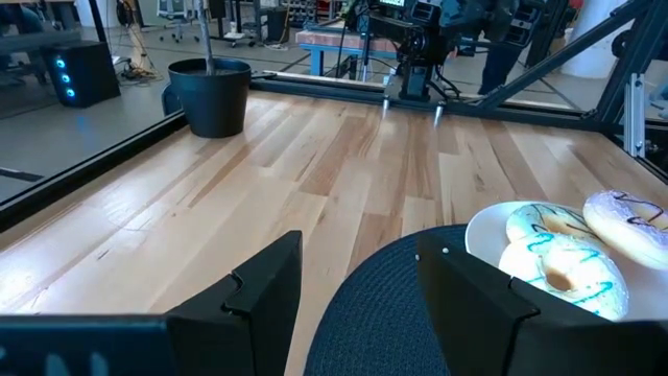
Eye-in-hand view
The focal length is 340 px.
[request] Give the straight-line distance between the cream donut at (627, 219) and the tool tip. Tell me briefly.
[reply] About 28.9cm straight-line.
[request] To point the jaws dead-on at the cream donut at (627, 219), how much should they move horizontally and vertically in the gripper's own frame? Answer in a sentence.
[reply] The gripper should go 23.3cm right and 6.2cm down.
